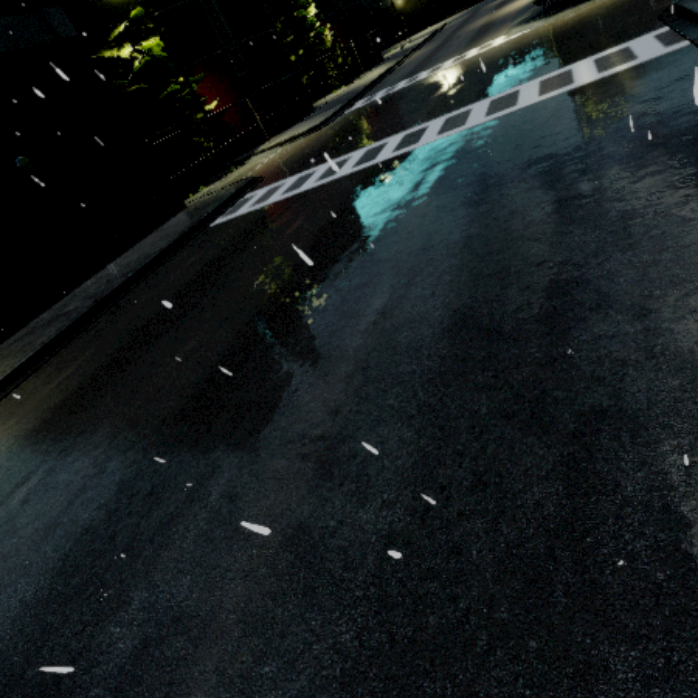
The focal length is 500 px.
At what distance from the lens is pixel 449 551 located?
3508 mm

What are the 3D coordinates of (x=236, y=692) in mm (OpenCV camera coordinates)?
(-733, 2235, 3402)

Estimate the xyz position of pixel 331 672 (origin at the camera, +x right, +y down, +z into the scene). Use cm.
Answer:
(-11, 200, 323)

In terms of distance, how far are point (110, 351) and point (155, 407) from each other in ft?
13.0

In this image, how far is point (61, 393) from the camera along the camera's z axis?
9.81 metres

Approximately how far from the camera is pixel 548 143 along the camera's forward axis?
30.1 ft

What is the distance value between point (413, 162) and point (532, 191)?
5380mm

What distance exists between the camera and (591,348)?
4.43 metres

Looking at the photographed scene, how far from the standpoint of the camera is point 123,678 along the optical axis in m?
3.89

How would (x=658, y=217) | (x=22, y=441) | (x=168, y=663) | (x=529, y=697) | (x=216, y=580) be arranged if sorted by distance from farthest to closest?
1. (x=22, y=441)
2. (x=658, y=217)
3. (x=216, y=580)
4. (x=168, y=663)
5. (x=529, y=697)

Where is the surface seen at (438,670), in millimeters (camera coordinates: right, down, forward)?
(515, 1833, 2956)

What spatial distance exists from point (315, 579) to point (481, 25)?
43747 millimetres

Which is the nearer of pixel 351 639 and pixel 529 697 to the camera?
pixel 529 697

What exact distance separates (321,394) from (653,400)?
130 inches

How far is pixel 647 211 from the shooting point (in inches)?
228

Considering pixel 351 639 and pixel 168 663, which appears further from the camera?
pixel 168 663

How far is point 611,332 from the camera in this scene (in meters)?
4.47

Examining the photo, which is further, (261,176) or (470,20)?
(470,20)

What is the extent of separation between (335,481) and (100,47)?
29.6m

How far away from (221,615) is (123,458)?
3370 millimetres

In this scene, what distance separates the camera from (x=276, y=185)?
18340mm

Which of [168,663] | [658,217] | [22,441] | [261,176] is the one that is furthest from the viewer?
[261,176]

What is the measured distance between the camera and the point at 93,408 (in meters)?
8.44
